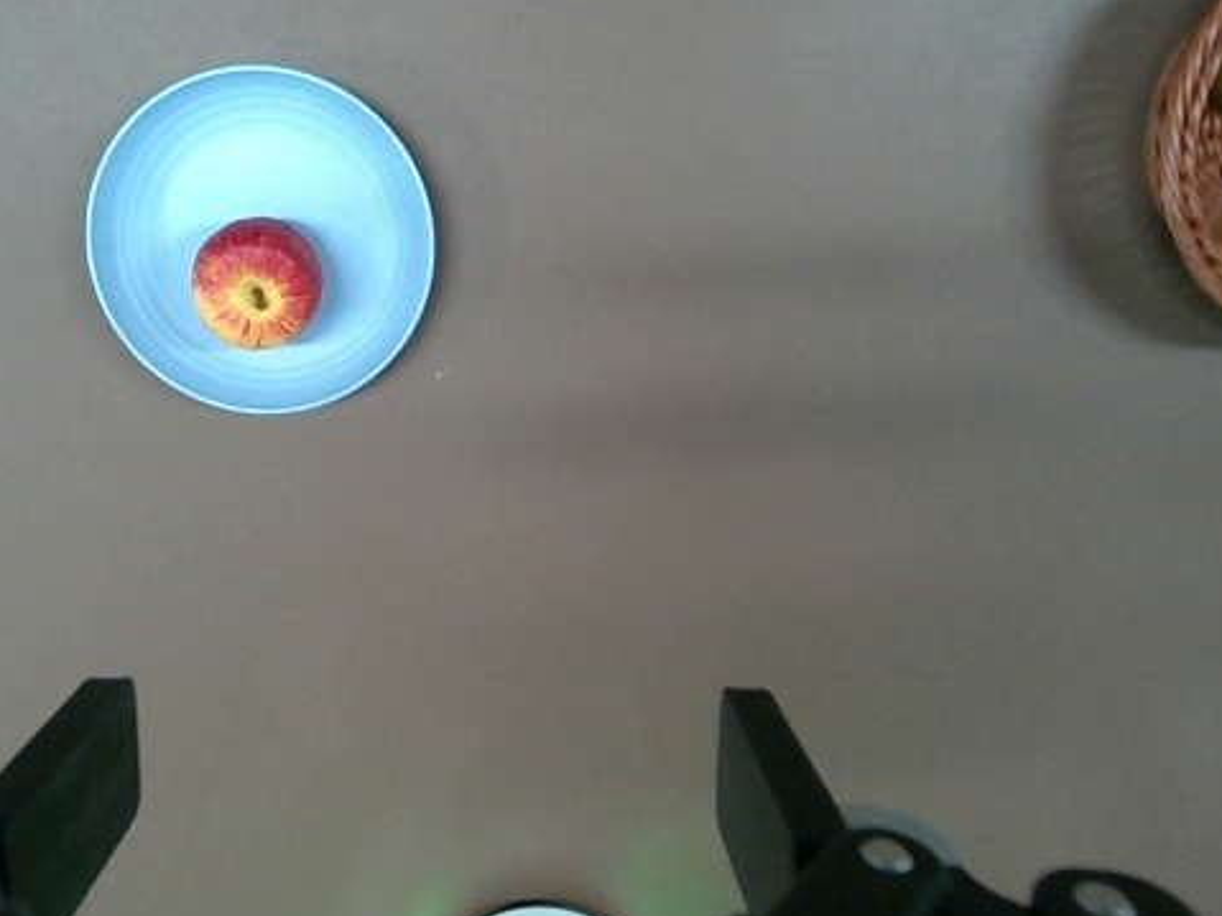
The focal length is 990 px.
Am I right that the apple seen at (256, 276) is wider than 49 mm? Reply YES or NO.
YES.
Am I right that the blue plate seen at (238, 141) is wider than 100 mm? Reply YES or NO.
YES.
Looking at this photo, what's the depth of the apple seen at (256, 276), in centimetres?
Around 53.0 cm.
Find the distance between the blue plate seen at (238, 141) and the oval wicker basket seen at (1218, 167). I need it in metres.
Around 0.572 m.
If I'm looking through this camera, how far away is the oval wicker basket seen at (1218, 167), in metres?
Around 0.574 m.
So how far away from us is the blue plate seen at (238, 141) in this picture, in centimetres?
Around 57.0 cm.
